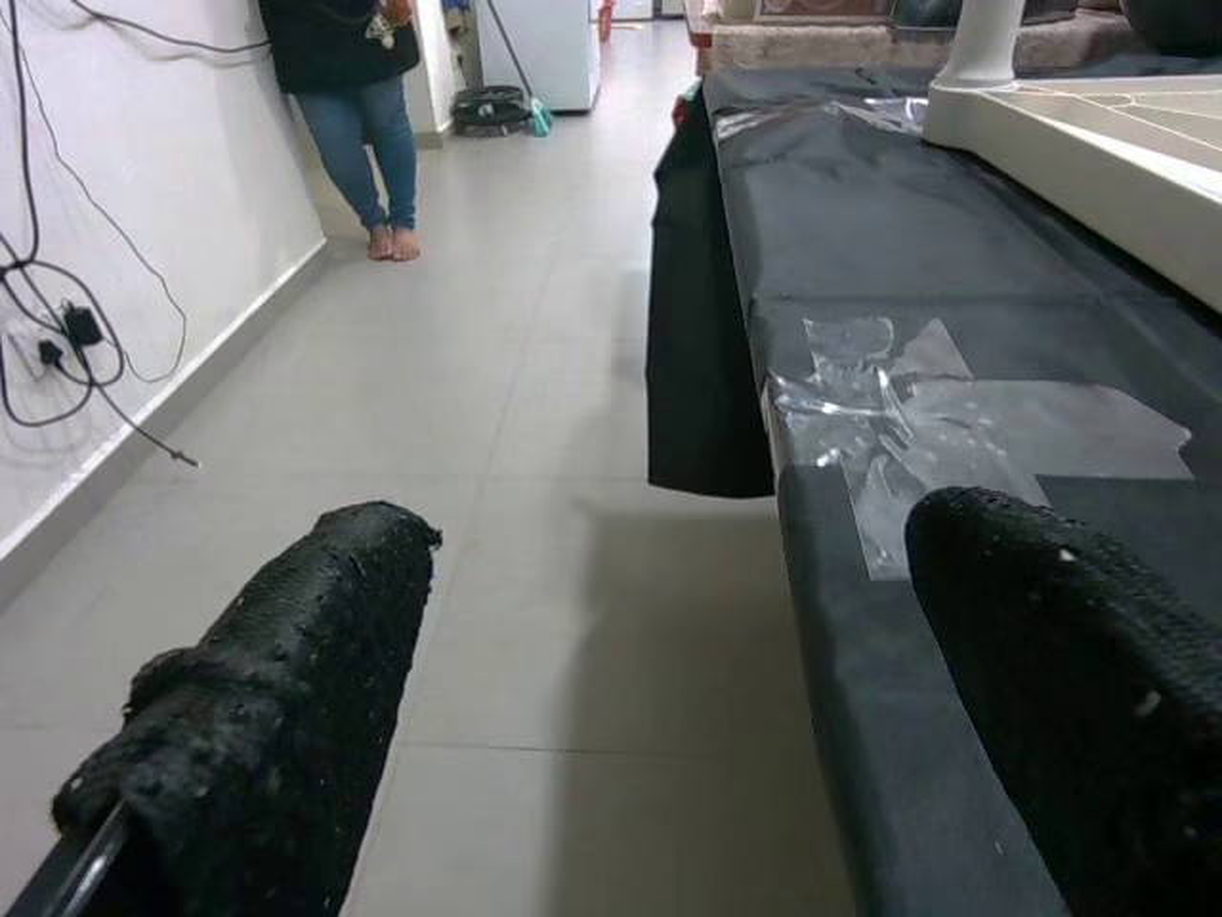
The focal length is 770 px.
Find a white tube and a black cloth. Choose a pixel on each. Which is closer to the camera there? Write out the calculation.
White tube: at (982, 52), depth ≈ 46.7 cm
Black cloth: at (243, 763), depth ≈ 5.6 cm
Compare the depths: 5.6 < 46.7
Closer to the camera: black cloth
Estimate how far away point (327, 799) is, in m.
0.067
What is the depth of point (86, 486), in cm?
119.3
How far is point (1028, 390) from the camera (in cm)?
24.4
